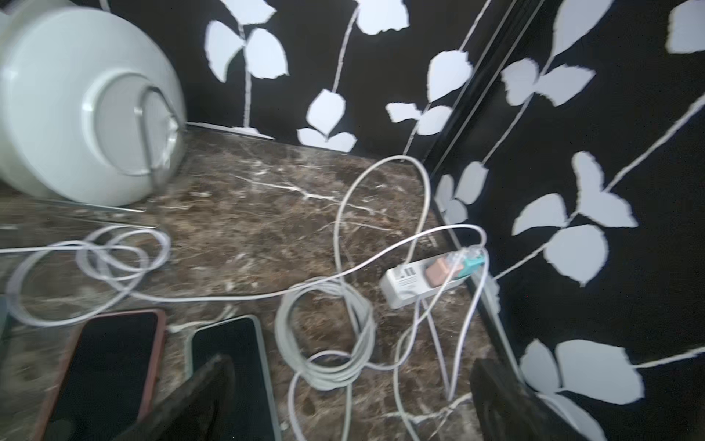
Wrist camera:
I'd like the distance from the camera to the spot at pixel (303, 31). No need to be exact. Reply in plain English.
The camera sees the spot at pixel (303, 31) at a depth of 41 centimeters.

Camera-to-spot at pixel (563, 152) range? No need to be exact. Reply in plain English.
The distance from the camera to the spot at pixel (563, 152) is 37 centimeters.

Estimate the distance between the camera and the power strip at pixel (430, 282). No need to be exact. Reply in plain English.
By my estimate, the power strip at pixel (430, 282) is 37 centimeters from the camera.

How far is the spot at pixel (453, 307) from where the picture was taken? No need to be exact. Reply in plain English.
In this image, the depth of the spot at pixel (453, 307) is roughly 40 centimeters.

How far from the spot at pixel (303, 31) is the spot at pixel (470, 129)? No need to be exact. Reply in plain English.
As the crow flies, the spot at pixel (470, 129) to the spot at pixel (303, 31) is 38 centimeters.

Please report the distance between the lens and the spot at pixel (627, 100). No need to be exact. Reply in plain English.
The distance from the camera to the spot at pixel (627, 100) is 31 centimeters.

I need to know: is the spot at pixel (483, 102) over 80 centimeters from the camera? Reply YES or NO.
NO

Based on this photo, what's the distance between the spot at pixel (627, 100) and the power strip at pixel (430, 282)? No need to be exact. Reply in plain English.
A string stretched from the spot at pixel (627, 100) to the power strip at pixel (430, 282) would measure 32 centimeters.

